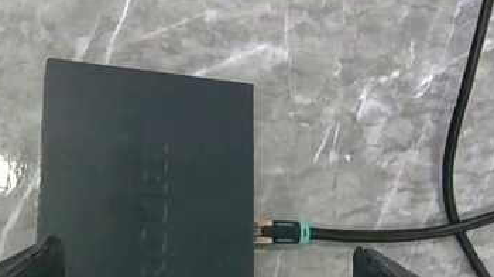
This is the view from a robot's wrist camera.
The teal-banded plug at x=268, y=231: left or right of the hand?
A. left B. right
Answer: B.
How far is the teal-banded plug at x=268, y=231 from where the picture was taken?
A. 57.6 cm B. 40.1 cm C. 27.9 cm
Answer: C.
